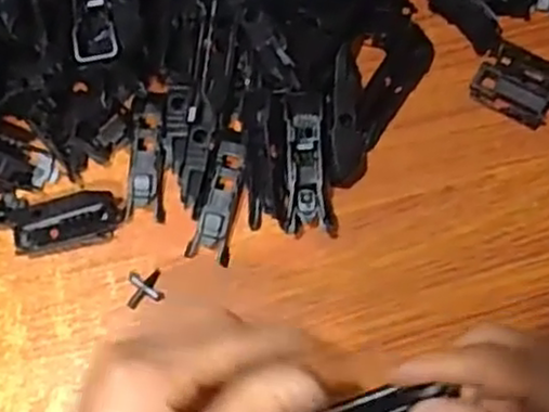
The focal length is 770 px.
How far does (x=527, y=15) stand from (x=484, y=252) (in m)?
0.134

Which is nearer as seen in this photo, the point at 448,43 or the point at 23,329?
the point at 23,329

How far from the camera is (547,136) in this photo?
0.398 meters

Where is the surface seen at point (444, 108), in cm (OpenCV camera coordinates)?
(8.8, -5.0, 40.1)

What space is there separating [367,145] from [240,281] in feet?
0.311

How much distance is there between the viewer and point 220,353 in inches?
10.97

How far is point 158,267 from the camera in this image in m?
0.380

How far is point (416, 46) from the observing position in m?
0.406

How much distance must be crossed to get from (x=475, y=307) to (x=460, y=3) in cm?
15.7

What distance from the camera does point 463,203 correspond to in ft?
1.277

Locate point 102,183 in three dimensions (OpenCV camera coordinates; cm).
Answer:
(-8.8, -1.1, 39.5)

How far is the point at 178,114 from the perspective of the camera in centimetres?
38.7

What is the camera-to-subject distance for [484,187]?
0.391 meters

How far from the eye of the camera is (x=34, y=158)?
1.293 ft

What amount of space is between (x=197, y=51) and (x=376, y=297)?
149 millimetres

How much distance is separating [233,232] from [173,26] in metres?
0.106

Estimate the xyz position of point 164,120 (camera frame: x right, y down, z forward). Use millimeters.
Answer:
(-56, -43, 388)

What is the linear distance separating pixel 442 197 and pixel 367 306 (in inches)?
2.68

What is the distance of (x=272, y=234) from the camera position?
0.383 meters
